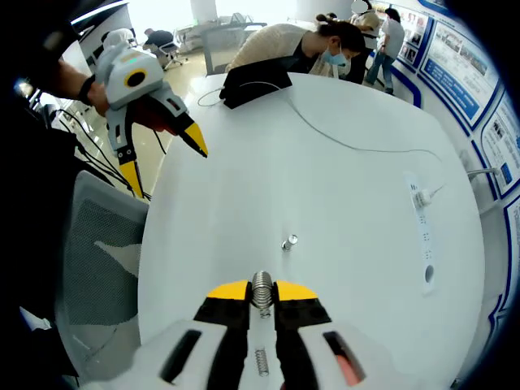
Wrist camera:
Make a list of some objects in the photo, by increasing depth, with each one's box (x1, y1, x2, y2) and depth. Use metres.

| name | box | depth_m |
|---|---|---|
| small metal cylinder | [282, 235, 298, 251] | 0.210 |
| black laptop | [219, 56, 298, 109] | 0.376 |

